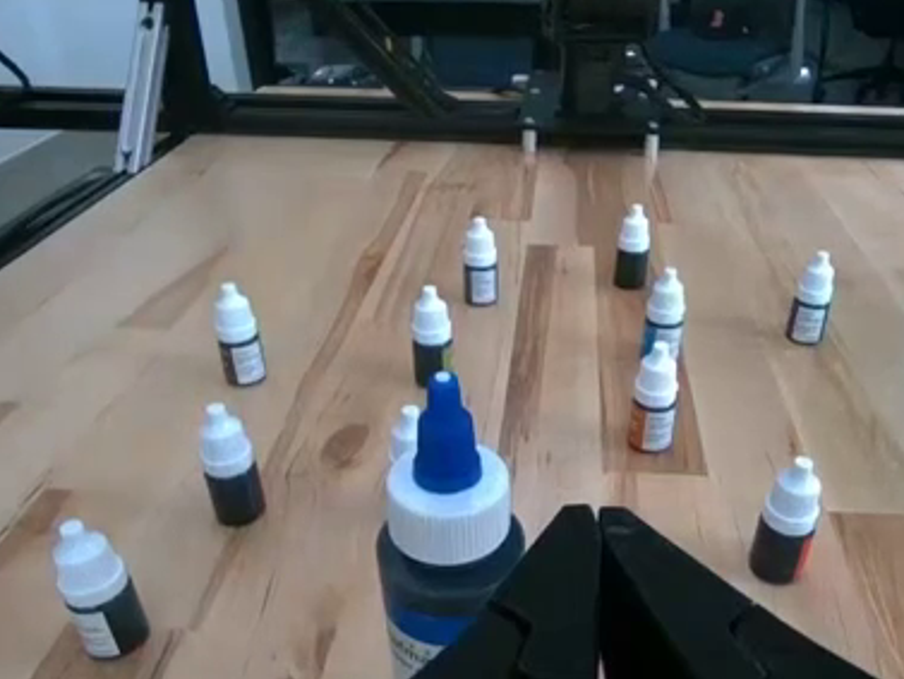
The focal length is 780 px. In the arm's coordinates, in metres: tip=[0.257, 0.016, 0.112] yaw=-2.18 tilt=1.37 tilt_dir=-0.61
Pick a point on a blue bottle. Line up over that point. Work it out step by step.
Blue bottle: at (444, 533)
Going straight down, the gripper lands: below the picture
Gap right in the picture ≈ -0.028 m
Gap up in the picture ≈ 0.043 m
Picture right, in the arm's axes = (cos(yaw), sin(yaw)) = (cos(-2.18), sin(-2.18)) = (-0.572, -0.820)
Picture up, in the arm's axes = (-sin(yaw), cos(yaw)) = (0.820, -0.572)
Move = gap right × picture right + gap up × picture up = -0.028 × (-0.572, -0.820) + 0.043 × (0.820, -0.572) = (0.051, -0.002) m
Goal = tip + move = (0.257, 0.016) + (0.051, -0.002) = (0.308, 0.014) m
Distance to move = √(0.051² + (-0.002)²) = 0.051 m
Already lined up (within 0.02 m)? 0.051 ≥ 0.02, so no
